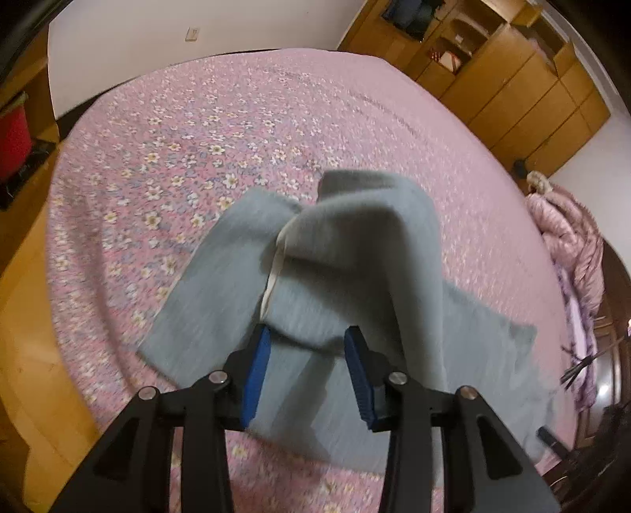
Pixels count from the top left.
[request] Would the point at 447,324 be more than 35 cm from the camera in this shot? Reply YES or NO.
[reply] NO.
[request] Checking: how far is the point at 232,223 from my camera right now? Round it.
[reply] 14 cm.
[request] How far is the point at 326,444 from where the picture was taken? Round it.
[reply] 11 cm.
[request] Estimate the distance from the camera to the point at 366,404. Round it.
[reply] 7 cm.
